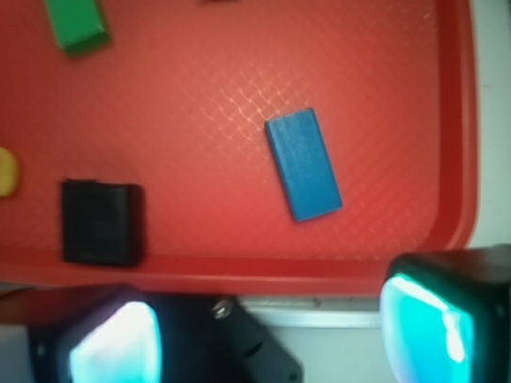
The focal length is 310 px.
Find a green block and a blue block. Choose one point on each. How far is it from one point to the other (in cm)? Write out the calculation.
Green block: pixel (77, 20), depth ≈ 18.6 cm
Blue block: pixel (295, 134), depth ≈ 18.9 cm
Offset across the image ≈ 15.9 cm
Depth offset = 18.9 - 18.6 = 0.3 cm
Straight-line distance = √(offset across the image² + depth offset²) = √(15.9² + 0.3²) = 15.9 cm
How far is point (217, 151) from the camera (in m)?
0.199
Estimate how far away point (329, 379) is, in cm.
19.5
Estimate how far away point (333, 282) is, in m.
0.179
